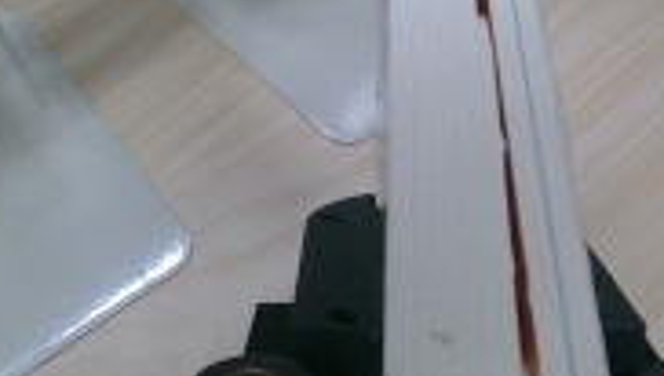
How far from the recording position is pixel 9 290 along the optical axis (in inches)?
10.30

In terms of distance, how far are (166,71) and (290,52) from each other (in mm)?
47

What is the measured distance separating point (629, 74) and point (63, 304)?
0.714 ft

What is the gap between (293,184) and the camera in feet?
0.912

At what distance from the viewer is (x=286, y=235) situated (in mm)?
268

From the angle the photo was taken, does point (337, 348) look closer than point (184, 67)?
Yes

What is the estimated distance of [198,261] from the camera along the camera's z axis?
264mm

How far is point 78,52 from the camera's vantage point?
0.311 m

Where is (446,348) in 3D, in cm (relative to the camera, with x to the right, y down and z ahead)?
(1.0, 1.4, 7.0)

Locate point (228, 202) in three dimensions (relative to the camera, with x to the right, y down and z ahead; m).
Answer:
(-0.035, 0.005, 0.275)

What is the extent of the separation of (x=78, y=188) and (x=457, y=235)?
0.741ft

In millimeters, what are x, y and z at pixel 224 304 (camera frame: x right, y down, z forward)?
(-34, 38, 256)

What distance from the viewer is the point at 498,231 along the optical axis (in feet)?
0.257

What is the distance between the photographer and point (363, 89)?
0.296m

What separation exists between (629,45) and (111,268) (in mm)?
208

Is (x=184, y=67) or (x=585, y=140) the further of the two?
(x=184, y=67)

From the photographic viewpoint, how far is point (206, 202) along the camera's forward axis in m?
0.275

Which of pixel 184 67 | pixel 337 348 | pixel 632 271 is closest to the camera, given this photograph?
pixel 337 348

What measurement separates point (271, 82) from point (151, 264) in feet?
0.272

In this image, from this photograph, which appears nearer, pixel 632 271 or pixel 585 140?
pixel 632 271

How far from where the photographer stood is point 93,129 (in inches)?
11.51

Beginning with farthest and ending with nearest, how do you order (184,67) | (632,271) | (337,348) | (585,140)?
(184,67), (585,140), (632,271), (337,348)

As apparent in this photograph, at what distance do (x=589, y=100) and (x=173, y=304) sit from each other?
0.544ft
